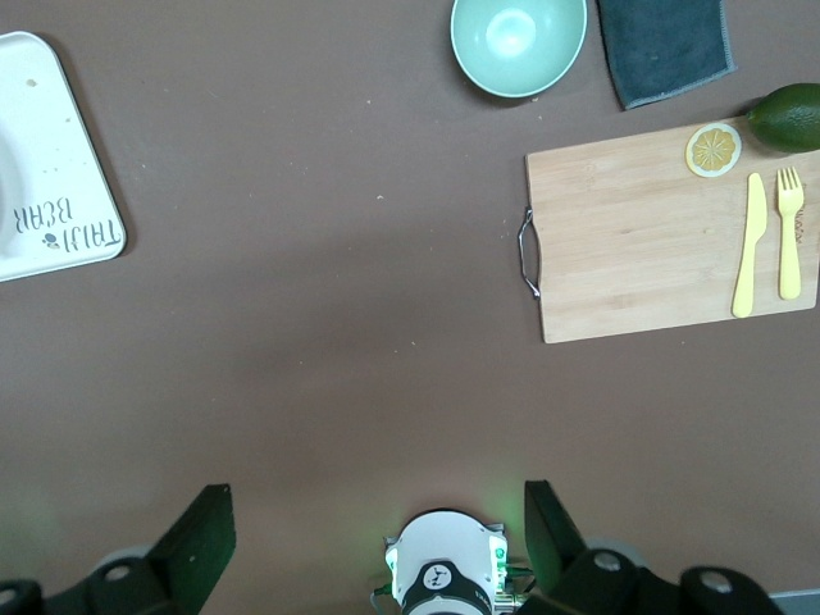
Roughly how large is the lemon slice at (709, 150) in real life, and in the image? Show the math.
Real size ≈ 6.0 cm
Endpoints: (686, 150), (741, 150)
Size in pixels = 741 - 686 = 55 px
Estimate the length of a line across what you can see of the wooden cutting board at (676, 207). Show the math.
Real size ≈ 23.5 cm
Endpoints: (666, 131), (692, 322)
Size in pixels = √((692 - 666)² + (322 - 131)²) = 193 px
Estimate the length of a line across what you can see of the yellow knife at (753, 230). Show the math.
Real size ≈ 16.5 cm
Endpoints: (742, 316), (760, 177)
Size in pixels = √((760 - 742)² + (316 - 177)²) = 140 px
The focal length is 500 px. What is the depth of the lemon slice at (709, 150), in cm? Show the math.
Depth = focal length · real size / size in pixels = 500 · 6.0 / 55 = 54.5 cm
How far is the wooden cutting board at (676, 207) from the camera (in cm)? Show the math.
Depth = focal length · real size / size in pixels = 500 · 23.5 / 193 = 60.9 cm
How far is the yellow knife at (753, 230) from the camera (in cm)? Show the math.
Depth = focal length · real size / size in pixels = 500 · 16.5 / 140 = 58.9 cm
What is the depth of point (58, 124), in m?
0.59
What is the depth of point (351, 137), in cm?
58.1
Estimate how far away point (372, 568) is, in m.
0.78
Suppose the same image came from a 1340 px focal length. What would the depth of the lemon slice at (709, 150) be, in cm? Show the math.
Depth = focal length · real size / size in pixels = 1340 · 6.0 / 55 = 146.2 cm
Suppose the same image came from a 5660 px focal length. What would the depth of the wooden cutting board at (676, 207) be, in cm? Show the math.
Depth = focal length · real size / size in pixels = 5660 · 23.5 / 193 = 689.2 cm
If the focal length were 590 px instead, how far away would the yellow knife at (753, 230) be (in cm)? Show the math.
Depth = focal length · real size / size in pixels = 590 · 16.5 / 140 = 69.5 cm
